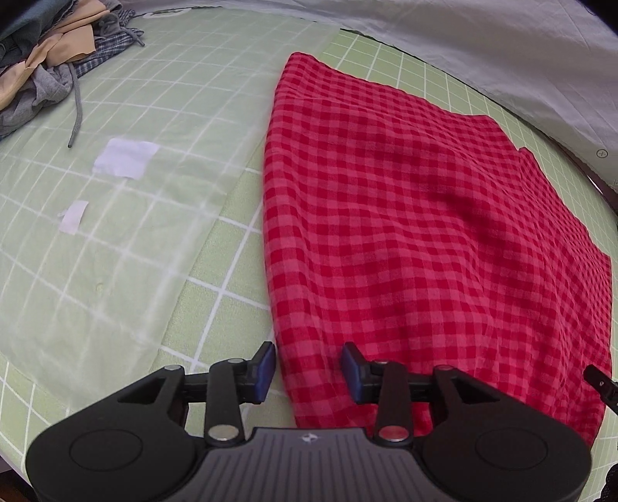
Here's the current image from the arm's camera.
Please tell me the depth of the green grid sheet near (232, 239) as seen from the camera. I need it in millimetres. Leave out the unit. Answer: 187
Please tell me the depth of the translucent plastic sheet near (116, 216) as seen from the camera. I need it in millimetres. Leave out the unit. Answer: 177
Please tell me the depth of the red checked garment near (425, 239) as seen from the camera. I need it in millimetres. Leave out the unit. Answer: 192
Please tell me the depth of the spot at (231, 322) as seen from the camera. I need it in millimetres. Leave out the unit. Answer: 171
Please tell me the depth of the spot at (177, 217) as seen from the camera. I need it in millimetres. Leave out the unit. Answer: 185
